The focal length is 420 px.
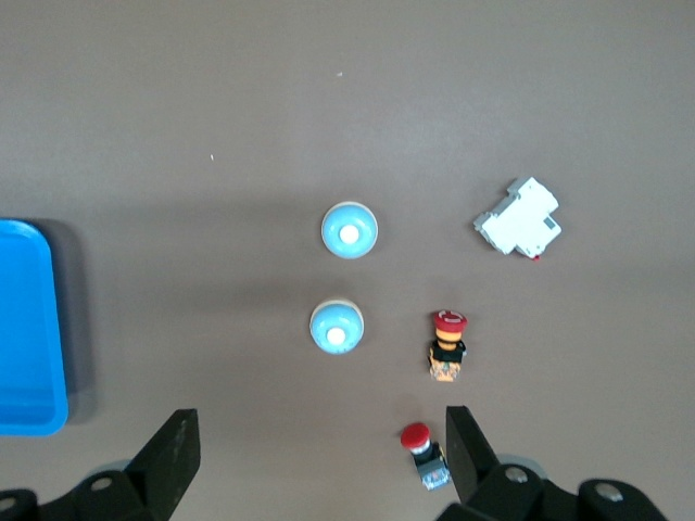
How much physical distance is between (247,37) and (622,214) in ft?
1.51

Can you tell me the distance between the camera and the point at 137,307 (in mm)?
506

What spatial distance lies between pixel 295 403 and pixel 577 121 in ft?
1.53

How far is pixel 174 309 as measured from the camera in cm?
50.6

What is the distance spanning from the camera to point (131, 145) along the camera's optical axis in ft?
1.53

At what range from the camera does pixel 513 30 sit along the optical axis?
0.44m

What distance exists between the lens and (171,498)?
0.404 ft

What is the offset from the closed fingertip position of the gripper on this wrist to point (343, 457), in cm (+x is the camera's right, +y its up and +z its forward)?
(0.2, -19.5, 38.1)

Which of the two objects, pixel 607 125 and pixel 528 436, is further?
pixel 528 436

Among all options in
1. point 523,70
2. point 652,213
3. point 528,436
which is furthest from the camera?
point 528,436

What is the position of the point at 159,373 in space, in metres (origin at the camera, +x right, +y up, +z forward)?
(-0.239, -0.140, 0.524)

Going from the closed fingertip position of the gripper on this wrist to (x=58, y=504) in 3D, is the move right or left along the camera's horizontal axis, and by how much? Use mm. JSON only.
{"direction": "left", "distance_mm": 62}

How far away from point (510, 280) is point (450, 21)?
0.961 ft

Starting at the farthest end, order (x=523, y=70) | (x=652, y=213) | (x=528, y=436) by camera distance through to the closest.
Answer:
(x=528, y=436) > (x=652, y=213) > (x=523, y=70)

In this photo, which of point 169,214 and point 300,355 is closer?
point 169,214

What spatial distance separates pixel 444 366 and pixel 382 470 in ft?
0.58

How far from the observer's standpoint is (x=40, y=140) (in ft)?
1.53

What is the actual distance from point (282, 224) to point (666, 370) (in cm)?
50.2

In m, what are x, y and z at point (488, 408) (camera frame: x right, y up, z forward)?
(0.174, -0.185, 0.528)

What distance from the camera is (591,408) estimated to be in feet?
1.73

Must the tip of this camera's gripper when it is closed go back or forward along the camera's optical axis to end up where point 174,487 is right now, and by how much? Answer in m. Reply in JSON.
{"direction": "back", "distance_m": 0.035}

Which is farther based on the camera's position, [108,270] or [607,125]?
[108,270]

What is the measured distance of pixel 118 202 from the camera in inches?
18.89

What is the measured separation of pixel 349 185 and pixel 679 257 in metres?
0.39

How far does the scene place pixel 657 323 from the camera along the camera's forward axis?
0.50m

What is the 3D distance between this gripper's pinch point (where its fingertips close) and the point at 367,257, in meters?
0.34

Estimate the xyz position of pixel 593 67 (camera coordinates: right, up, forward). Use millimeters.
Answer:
(260, 208, 444)
